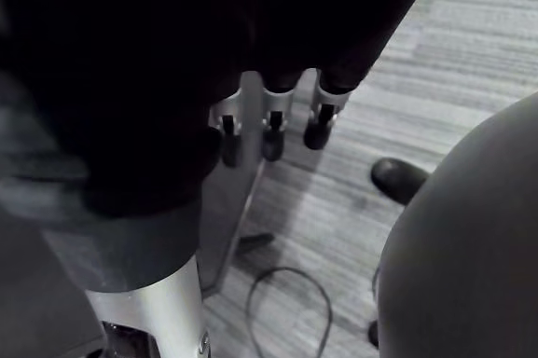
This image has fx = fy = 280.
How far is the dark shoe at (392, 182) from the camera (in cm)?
53.8
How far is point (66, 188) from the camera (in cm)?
6.3
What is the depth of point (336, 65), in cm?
9.4
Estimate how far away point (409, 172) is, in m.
0.52
